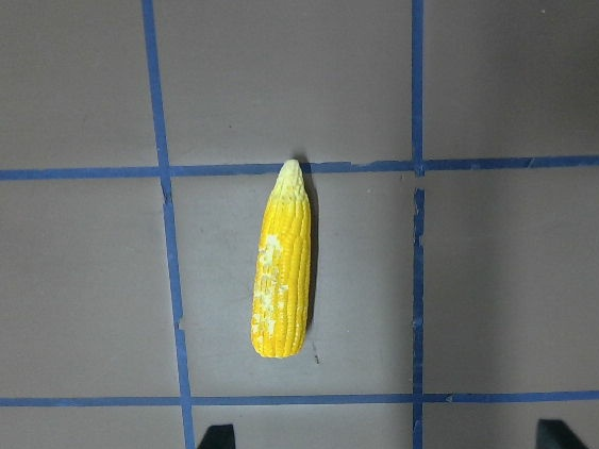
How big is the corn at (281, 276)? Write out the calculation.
Physical size ~ 16.2 cm
Endpoints: (276, 356), (289, 161)
Size in pixels = sqrt((289 - 276)**2 + (356 - 161)**2) = 195 px
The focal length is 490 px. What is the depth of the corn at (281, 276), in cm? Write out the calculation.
Distance = focal length * physical size / size in pixels = 490 * 16.2 / 195 = 40.7 cm
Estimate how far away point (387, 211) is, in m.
0.407
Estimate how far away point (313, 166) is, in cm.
40.1
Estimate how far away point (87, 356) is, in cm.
44.6
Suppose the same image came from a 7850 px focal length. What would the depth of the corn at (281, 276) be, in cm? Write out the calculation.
Distance = focal length * physical size / size in pixels = 7850 * 16.2 / 195 = 652.2 cm
